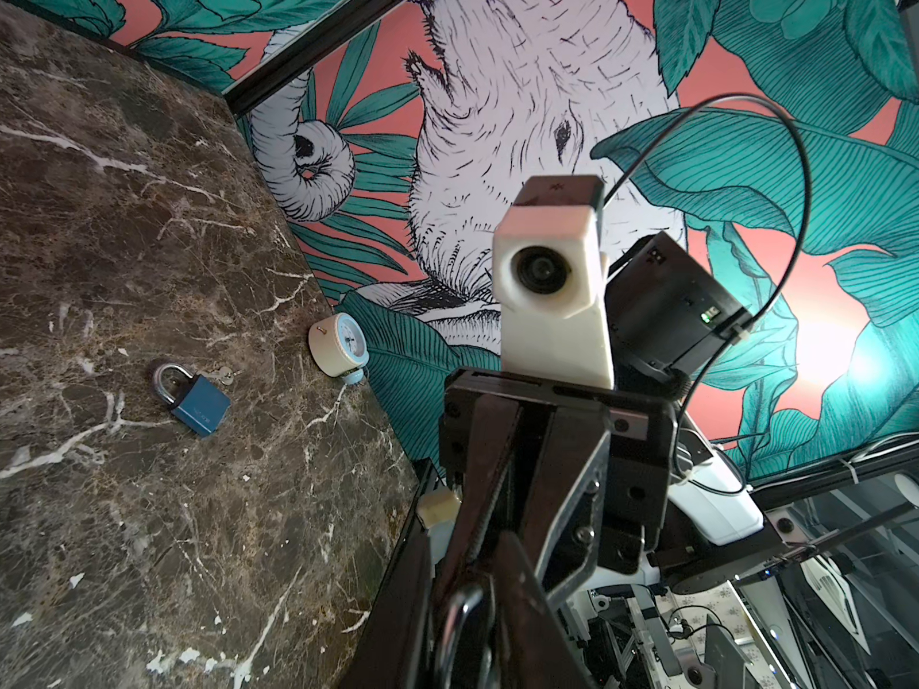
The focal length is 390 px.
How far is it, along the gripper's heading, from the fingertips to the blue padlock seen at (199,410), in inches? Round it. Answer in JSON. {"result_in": 9}
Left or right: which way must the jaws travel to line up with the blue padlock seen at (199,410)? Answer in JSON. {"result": "left"}
